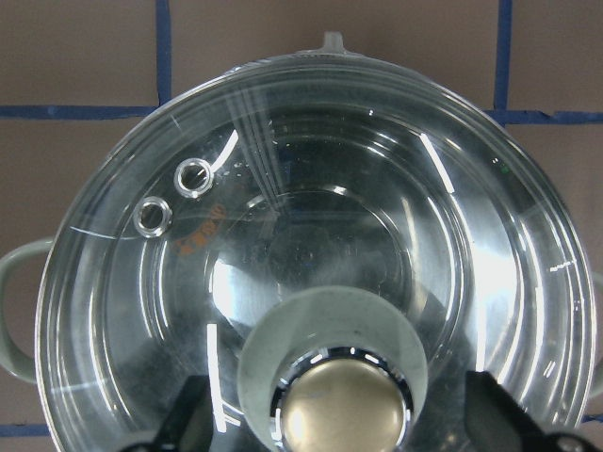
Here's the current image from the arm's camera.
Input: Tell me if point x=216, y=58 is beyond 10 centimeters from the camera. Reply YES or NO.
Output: YES
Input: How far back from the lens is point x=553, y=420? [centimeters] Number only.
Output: 19.8
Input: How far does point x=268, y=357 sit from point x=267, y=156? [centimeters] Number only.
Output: 9.6
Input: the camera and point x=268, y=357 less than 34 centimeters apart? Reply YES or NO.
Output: YES
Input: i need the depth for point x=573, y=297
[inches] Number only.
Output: 7.5
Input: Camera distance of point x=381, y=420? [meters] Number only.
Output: 0.133
